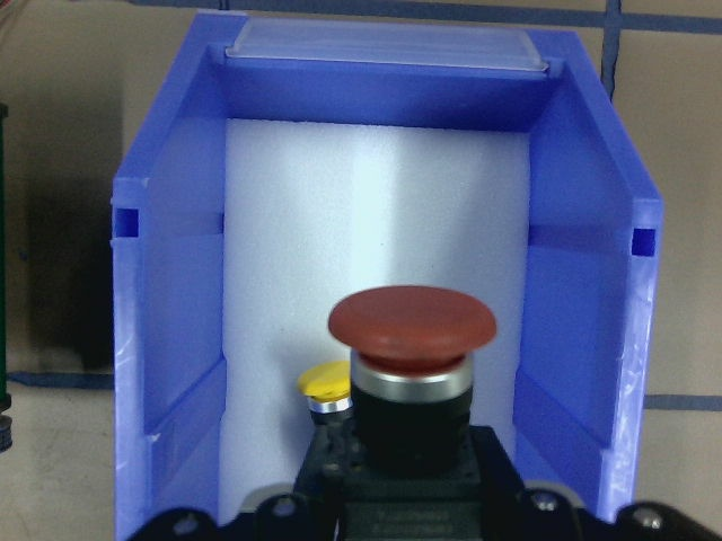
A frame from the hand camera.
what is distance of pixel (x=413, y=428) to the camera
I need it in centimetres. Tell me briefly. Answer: 12.7 cm or so.
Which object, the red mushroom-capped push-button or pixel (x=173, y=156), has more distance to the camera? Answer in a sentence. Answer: Pixel (x=173, y=156) is deeper.
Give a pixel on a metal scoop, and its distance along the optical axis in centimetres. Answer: I can't answer that: there isn't a metal scoop in the photo.
